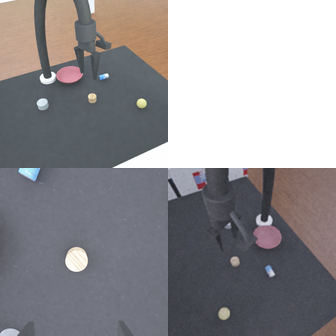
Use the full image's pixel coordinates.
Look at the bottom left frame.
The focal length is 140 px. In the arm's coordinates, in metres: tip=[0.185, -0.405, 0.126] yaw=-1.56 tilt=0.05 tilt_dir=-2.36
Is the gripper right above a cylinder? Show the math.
Cylinder: pixel (76, 259)
Going straight down, the gripper lands at: (76, 269)
Gap right in the image: about 0.000 m
Gap up in the image: about 0.019 m
Image right, in the arm's axes = (cos(yaw), sin(yaw)) = (cos(-1.56), sin(-1.56)) = (0.011, -1.000)
Image up, in the arm's axes = (-sin(yaw), cos(yaw)) = (1.000, 0.011)
Move = gap right * image right + gap up * image up = 0.000 * (0.011, -1.000) + 0.019 * (1.000, 0.011) = (0.019, 0.000) m
Target = tip + move = (0.185, -0.405) + (0.019, 0.000) = (0.204, -0.405) m
Length of the move = sqrt(0.019^2 + 0.000^2) = 0.019 m
Lined up (within 0.02 m)? 0.019 < 0.02, so yes
